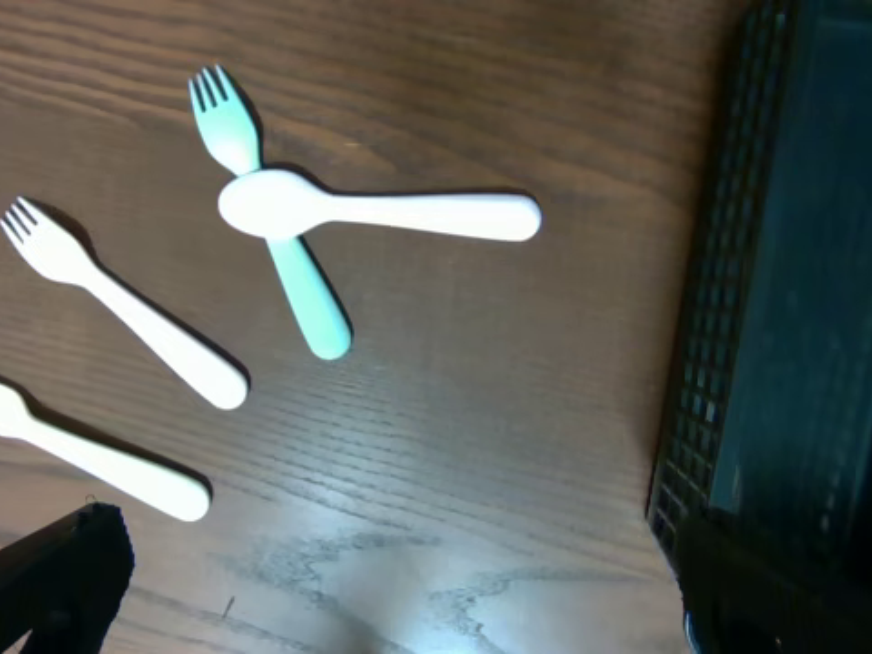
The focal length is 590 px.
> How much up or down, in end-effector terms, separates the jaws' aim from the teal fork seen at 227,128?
3.3cm up.
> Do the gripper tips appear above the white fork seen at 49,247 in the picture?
No.
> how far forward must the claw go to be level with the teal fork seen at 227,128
Roughly 23.4cm.
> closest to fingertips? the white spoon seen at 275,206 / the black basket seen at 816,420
The white spoon.
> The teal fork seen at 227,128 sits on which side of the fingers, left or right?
Left.
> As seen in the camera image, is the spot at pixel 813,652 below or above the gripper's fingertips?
Below.
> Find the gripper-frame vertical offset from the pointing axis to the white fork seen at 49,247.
2.4cm down.
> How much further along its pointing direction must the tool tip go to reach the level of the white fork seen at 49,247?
Roughly 22.1cm.
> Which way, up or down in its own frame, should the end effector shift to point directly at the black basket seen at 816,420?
Down.
